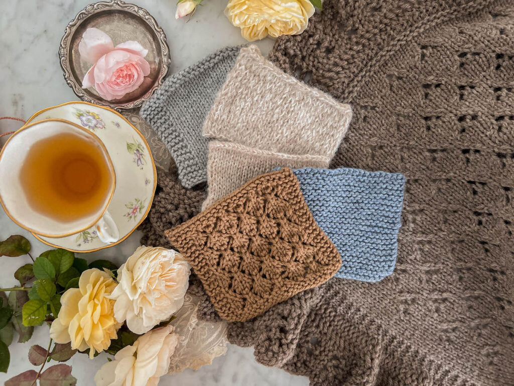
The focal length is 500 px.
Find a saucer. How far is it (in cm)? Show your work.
Pixel: (124, 169)
Opposite edges: (103, 106), (119, 242)
Size in pixels = √((119 − 103)² + (242 − 106)²) = 137 px
Real size ≈ 12.1 cm
Depth = focal length × real size ÷ size in pixels = 500 × 12.1 ÷ 137 = 44.2 cm
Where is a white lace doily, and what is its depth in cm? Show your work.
Pixel: (196, 339)
Opposite edges: (195, 369), (197, 297)
Size in pixels = √((197 − 195)² + (369 − 297)²) = 72 px
Real size ≈ 7.4 cm
Depth = focal length × real size ÷ size in pixels = 500 × 7.4 ÷ 72 = 51.4 cm
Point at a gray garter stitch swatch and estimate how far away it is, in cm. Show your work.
Pixel: (188, 112)
Opposite edges: (180, 181), (205, 58)
Size in pixels = √((205 − 180)² + (181 − 58)²) = 126 px
Real size ≈ 12.9 cm
Depth = focal length × real size ÷ size in pixels = 500 × 12.9 ÷ 126 = 51.2 cm
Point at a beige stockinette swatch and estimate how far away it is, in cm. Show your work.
Pixel: (268, 125)
Opposite edges: (208, 150), (331, 98)
Size in pixels = √((331 − 208)² + (150 − 98)²) = 134 px
Real size ≈ 13.3 cm
Depth = focal length × real size ÷ size in pixels = 500 × 13.3 ÷ 134 = 49.6 cm
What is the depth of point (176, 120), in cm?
51.0
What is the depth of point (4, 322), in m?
0.490
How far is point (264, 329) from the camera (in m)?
0.480
